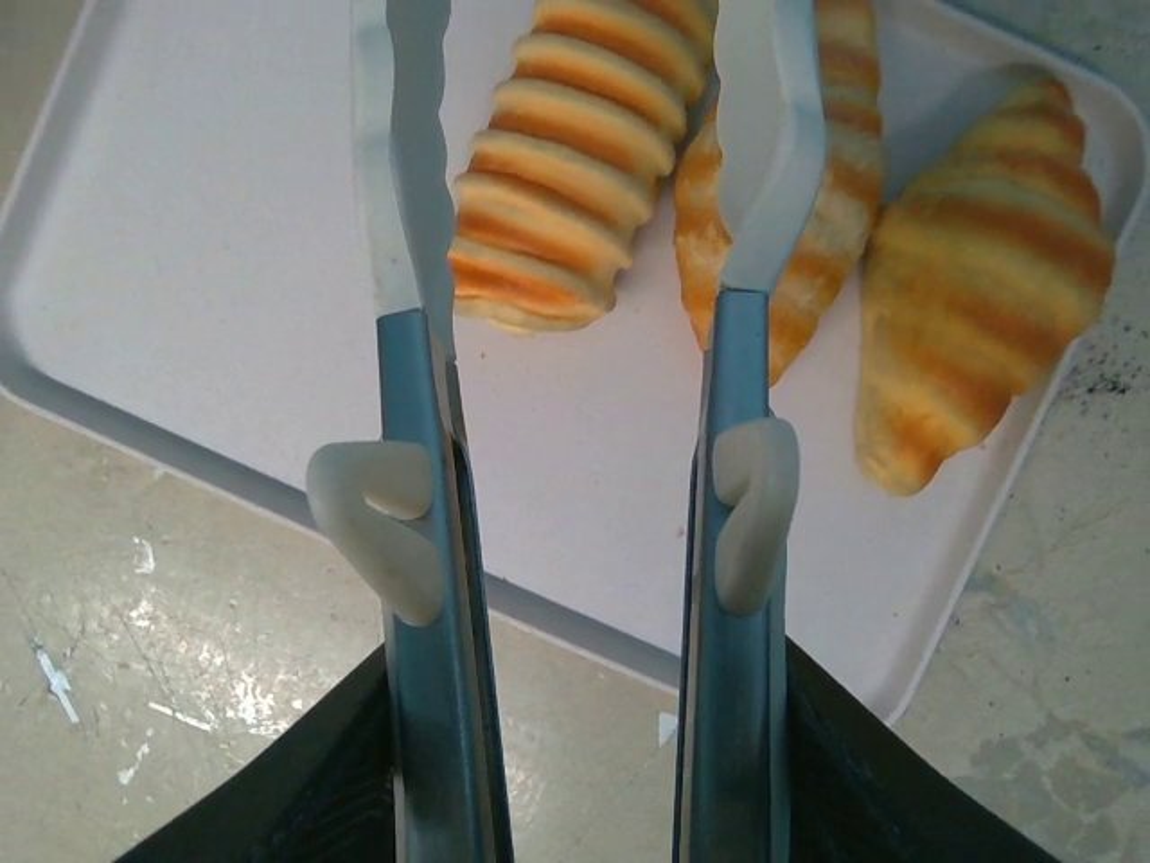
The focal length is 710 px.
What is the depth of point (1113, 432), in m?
0.270
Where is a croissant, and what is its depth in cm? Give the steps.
Location: (992, 256)
Opposite edges: (888, 209), (1053, 362)
Span in pixels = sqrt((1053 - 888)^2 + (362 - 209)^2) = 225 px
Physical span: about 7.5 cm
Distance = focal length * physical span / span in pixels = 710 * 7.5 / 225 = 23.7 cm
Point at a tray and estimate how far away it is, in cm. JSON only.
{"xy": [185, 306], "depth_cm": 26.7}
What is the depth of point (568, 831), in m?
0.277
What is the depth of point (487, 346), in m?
0.268
